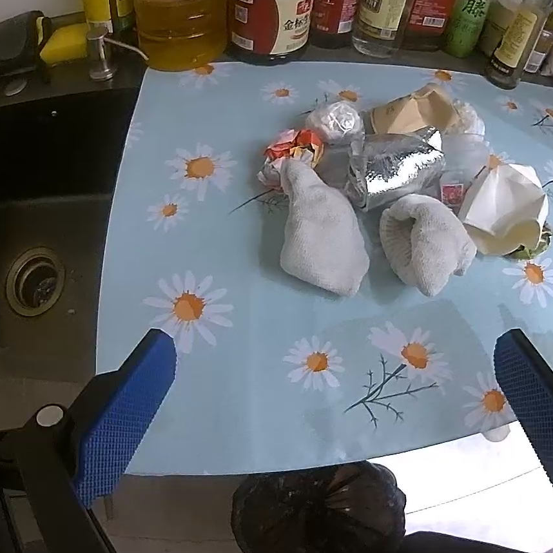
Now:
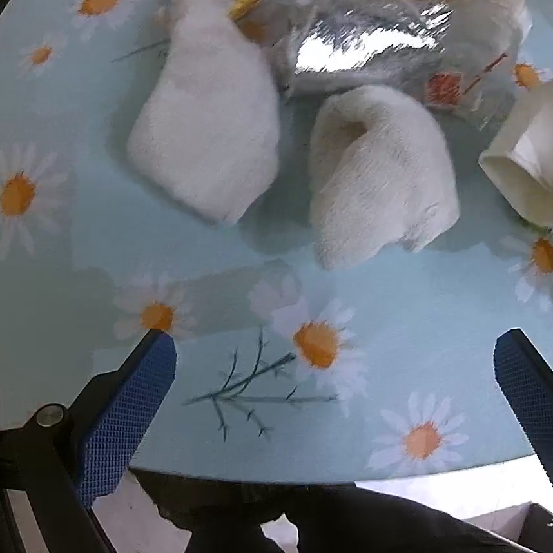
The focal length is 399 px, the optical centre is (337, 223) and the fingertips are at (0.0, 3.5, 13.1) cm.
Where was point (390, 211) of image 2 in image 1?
[449, 257]
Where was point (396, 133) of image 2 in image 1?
[434, 217]
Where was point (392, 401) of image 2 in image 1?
[468, 380]
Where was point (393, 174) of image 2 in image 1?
[443, 237]
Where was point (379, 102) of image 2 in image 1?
[419, 204]
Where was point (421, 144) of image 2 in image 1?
[448, 220]
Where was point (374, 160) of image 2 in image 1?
[431, 233]
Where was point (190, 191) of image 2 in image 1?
[327, 281]
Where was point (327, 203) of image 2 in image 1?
[419, 264]
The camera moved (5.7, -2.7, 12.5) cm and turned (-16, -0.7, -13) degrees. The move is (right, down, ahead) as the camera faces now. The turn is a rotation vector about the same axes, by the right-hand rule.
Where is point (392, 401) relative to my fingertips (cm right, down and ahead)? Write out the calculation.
Match in image 1: (468, 380)
Lens distortion: too large to triangulate
Depth ≈ 18.1 cm
Right of the camera ≈ 2.7 cm
Down from the camera ≈ 8.8 cm
From the fingertips = (right, down, depth) - fingertips = (2.7, 8.8, 18.1) - (0.0, 3.5, 13.1) = (2.7, 5.3, 5.0) cm
Would closing now pinch that exact spot? no
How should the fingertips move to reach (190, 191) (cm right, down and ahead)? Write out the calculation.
Match in image 1: (327, 281)
Lens distortion: small
Corrected for the turn = (327, 281) rotated by (16, 0.7, 13) degrees = (332, 167)
Disparity in x = 332 - 190 = 142 px
Pixels from centre = 332 - 337 = -5 px
Depth = (focal length × move right - pixels from centre × move ahead) / disparity = (399 × 5.7 - (-5) × 12.5) / 142 = (2274.3 - (-62.5)) / 142 = 2336.8 / 142 = 16.5 cm
Right of the camera ≈ -6.4 cm
Down from the camera ≈ -1.4 cm
From the fingertips = (right, down, depth) - fingertips = (-6.4, -1.4, 16.5) - (0.0, 3.5, 13.1) = (-6.4, -4.9, 3.4) cm
Would closing now pinch that exact spot? no
